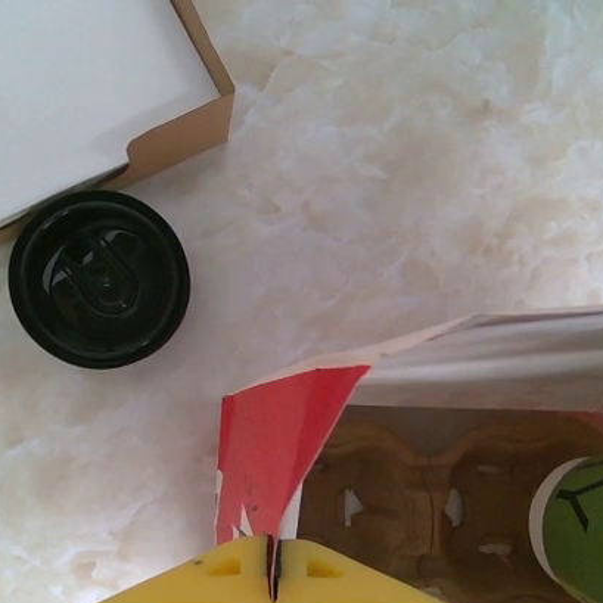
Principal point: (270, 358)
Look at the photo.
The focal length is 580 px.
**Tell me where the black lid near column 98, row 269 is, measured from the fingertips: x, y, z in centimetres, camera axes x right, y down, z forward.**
(-9.2, -8.2, 21.3)

